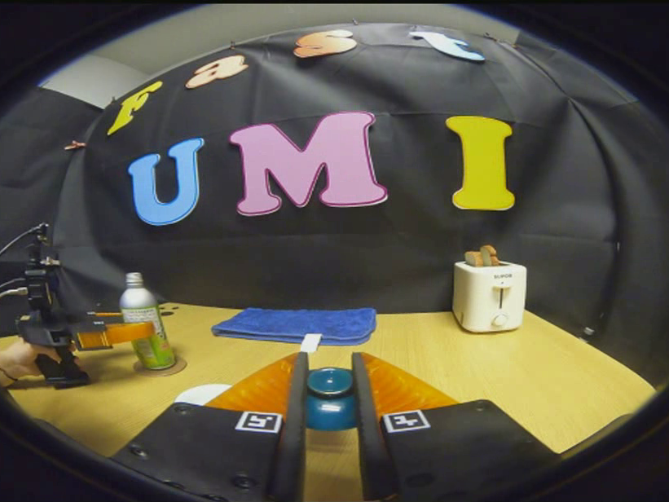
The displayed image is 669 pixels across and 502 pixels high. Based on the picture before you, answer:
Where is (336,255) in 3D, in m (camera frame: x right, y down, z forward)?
(0.003, 0.011, 0.524)

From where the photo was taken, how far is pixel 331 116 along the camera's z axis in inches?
17.60

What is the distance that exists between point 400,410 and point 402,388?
2.0 cm

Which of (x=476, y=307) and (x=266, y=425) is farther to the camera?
(x=476, y=307)

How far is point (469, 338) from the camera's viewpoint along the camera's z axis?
34.2 centimetres

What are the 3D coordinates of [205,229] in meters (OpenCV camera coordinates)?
(-0.323, -0.069, 0.560)

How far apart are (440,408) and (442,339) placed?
349 mm

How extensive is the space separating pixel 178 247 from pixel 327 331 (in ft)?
1.602

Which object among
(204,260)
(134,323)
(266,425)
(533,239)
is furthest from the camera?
(204,260)

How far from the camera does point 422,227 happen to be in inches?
18.82

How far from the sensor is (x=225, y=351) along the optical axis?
1.193ft

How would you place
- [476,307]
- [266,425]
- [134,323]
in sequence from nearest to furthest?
[266,425] < [134,323] < [476,307]

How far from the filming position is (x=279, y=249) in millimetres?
542

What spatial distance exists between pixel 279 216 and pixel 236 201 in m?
0.117

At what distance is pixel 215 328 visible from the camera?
1.424 ft

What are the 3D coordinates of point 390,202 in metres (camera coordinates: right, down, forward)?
(0.112, -0.111, 0.478)

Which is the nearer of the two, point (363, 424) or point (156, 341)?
point (363, 424)

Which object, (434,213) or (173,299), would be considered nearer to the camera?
(434,213)

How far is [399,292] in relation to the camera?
518mm

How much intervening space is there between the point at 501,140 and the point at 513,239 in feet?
0.853

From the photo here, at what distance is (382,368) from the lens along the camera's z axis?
4.48 inches

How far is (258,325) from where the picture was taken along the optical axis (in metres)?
0.467

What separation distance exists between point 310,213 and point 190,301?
0.473 meters
